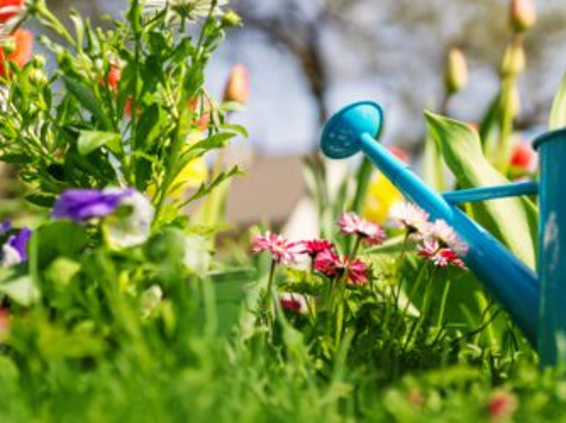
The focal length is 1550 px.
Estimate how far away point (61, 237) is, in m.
1.011
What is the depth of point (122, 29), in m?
1.099
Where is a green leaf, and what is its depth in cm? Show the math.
Pixel: (485, 175)
Opposite edges: (427, 112), (534, 264)
Apparent size = √((534 - 427)² + (264 - 112)²) = 186 px
Actual size ≈ 14.9 cm
Distance from the camera = focal length × actual size / apparent size = 1550 × 14.9 / 186 = 124.2 cm
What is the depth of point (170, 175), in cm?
109.9
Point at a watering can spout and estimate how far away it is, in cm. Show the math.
Pixel: (478, 239)
Opposite edges: (338, 112), (538, 307)
Apparent size = √((538 - 338)² + (307 - 112)²) = 279 px
Actual size ≈ 19.6 cm
Distance from the camera = focal length × actual size / apparent size = 1550 × 19.6 / 279 = 108.9 cm
